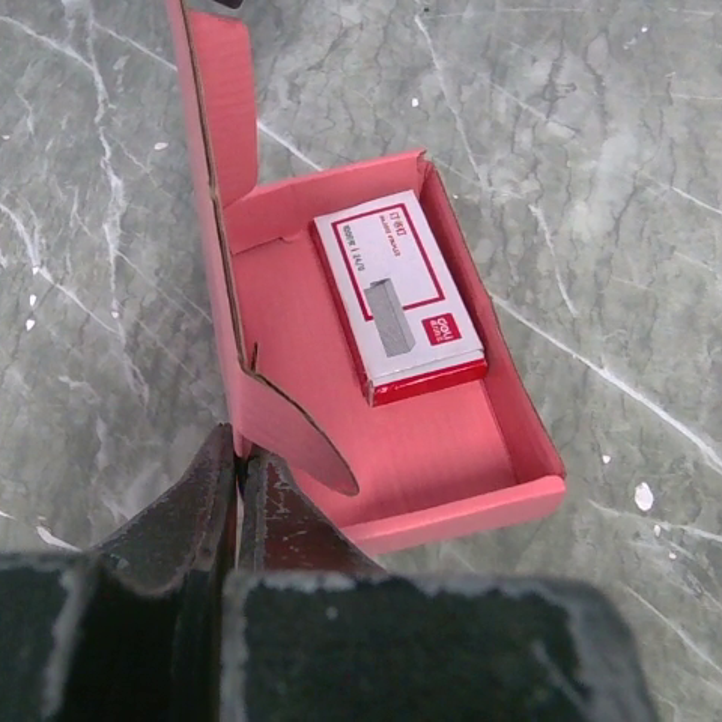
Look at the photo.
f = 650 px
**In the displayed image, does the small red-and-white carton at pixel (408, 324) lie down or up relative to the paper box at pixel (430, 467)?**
Up

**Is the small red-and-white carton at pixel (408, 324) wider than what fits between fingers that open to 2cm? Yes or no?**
Yes

